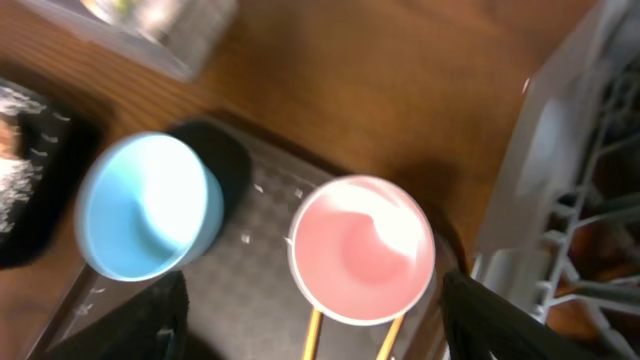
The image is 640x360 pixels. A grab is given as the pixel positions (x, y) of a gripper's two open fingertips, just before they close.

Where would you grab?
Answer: [[375, 176], [395, 327]]

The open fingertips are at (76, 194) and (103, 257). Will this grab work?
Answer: No

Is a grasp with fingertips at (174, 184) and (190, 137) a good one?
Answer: Yes

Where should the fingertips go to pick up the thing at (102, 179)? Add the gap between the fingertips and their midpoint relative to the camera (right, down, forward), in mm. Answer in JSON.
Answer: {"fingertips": [[144, 134], [178, 191]], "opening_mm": 76, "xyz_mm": [-145, -15, 301]}

